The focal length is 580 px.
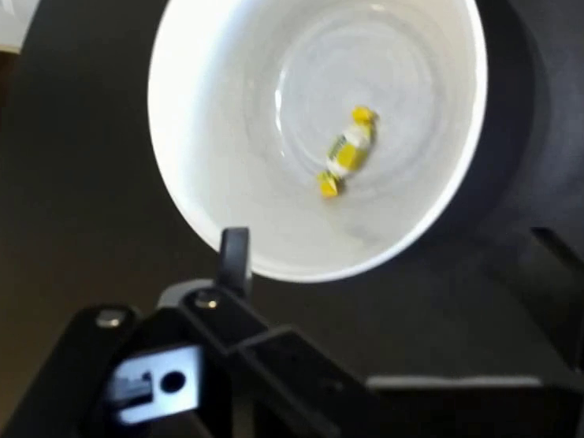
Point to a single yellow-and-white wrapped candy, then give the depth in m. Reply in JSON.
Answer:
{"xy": [349, 151], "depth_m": 0.294}

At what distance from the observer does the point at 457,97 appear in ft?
0.835

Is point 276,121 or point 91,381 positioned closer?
point 91,381

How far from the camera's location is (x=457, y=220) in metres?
0.290

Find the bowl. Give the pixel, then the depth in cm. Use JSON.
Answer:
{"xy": [200, 68], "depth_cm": 28.9}

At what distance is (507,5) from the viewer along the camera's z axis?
26.7 cm

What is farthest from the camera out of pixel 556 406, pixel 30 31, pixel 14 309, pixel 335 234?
pixel 14 309

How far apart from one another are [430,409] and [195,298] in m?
0.052

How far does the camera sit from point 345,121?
30.2 cm

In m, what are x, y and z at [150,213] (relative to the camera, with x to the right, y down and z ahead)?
(-0.098, -0.004, 0.398)

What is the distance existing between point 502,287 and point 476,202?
0.043m

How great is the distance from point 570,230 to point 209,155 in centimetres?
17.8

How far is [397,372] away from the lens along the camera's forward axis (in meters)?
0.316

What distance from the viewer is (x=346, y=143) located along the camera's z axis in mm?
295

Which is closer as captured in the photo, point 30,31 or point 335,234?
point 335,234

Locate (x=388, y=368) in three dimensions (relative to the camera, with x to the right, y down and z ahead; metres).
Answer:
(0.052, 0.081, 0.319)

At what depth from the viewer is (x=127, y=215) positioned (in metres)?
0.410

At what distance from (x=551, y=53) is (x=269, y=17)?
13.7 centimetres

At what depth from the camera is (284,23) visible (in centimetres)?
30.2
